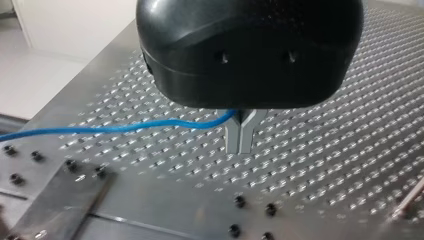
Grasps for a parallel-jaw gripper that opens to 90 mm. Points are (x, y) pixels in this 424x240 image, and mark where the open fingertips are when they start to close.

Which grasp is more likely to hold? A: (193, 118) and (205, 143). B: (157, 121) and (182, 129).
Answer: A

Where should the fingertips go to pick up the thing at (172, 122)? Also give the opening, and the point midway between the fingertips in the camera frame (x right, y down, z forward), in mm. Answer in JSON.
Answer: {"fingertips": [[166, 135], [172, 116]], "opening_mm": 34, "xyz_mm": [-54, -4, 362]}

